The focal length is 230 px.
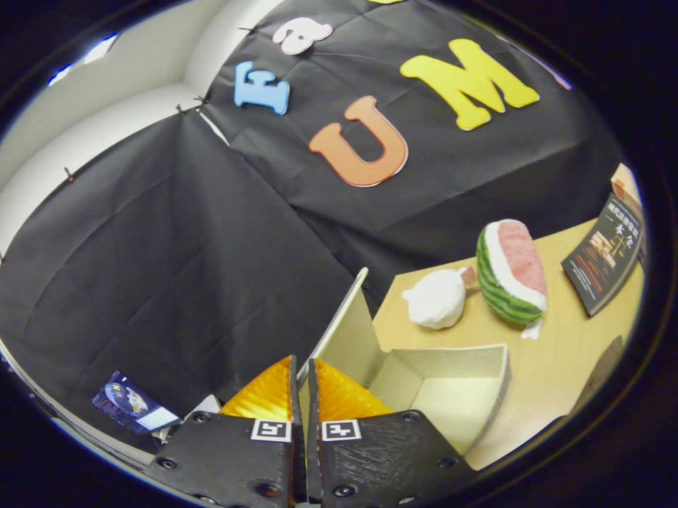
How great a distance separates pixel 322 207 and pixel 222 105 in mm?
826

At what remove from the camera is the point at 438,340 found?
478 mm

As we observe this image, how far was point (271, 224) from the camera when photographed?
918 mm

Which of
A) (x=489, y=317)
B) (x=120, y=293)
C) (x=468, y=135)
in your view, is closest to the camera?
(x=489, y=317)

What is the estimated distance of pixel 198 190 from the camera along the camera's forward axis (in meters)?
0.798

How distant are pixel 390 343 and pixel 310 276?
501mm

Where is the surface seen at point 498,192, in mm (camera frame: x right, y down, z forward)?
(487, -208, 528)

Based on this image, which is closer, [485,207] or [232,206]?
[485,207]

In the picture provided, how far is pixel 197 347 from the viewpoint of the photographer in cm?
71.6

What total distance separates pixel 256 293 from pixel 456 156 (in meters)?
0.910

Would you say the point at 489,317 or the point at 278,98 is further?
the point at 278,98

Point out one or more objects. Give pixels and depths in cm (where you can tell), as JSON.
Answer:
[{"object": "table", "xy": [559, 353]}, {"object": "white plush", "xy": [436, 300], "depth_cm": 47.9}, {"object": "storage box", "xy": [453, 384]}, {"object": "watermelon toy", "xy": [509, 271]}]

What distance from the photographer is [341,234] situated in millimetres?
971

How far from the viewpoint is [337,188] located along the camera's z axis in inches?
32.88

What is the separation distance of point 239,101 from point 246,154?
32.8 centimetres

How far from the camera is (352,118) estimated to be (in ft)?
2.059

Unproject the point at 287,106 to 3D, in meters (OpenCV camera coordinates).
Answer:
(-0.176, -0.664, 0.691)

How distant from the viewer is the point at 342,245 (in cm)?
99.8
